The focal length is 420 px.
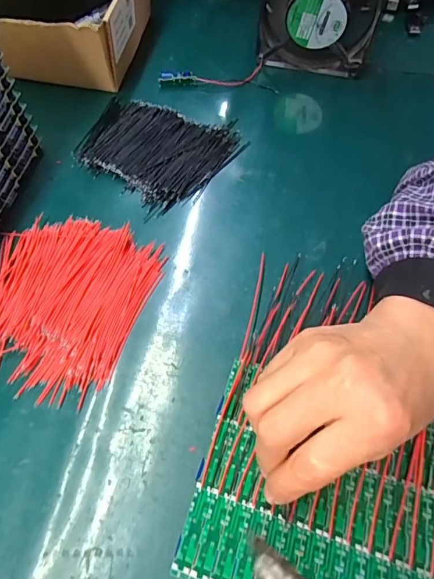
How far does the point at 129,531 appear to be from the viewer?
0.265m

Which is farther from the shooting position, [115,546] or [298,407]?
[115,546]

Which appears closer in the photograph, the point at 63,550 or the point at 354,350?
the point at 354,350

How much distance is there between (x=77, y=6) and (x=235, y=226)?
302 mm

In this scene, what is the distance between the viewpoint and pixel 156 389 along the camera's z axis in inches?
11.93

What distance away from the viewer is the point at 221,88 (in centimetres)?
44.1

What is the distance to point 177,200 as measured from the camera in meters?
0.375

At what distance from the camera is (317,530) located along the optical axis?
0.833 feet

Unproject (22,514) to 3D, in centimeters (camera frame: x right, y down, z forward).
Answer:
(-11.9, 13.5, 26.8)

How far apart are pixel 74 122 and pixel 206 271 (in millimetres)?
227

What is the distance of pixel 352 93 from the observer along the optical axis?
45.9cm

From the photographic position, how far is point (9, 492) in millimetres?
273

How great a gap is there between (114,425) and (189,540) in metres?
0.083

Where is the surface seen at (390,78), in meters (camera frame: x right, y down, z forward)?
(0.190, -0.233, 0.441)

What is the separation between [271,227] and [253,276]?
5.3cm

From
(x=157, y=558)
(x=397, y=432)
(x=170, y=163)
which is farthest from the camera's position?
(x=170, y=163)

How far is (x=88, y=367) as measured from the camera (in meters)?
0.305

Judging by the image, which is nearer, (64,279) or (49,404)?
(49,404)

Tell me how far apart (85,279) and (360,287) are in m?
0.216

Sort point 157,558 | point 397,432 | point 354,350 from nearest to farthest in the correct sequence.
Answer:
1. point 397,432
2. point 354,350
3. point 157,558

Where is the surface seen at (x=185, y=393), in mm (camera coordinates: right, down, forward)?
(-23, 71, 301)

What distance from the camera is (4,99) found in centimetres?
33.5

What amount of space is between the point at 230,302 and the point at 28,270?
165 millimetres
